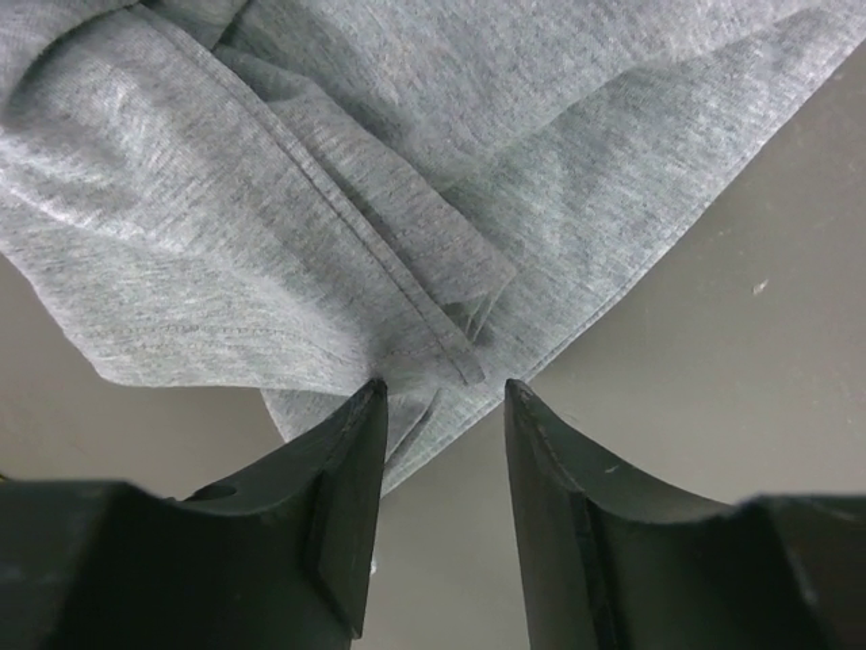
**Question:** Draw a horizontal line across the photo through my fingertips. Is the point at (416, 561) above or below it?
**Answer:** Below

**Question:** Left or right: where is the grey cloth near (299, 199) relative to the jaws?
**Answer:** Left

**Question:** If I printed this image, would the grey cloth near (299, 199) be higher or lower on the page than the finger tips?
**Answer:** Higher

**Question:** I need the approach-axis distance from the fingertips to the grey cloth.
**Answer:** ~10 mm

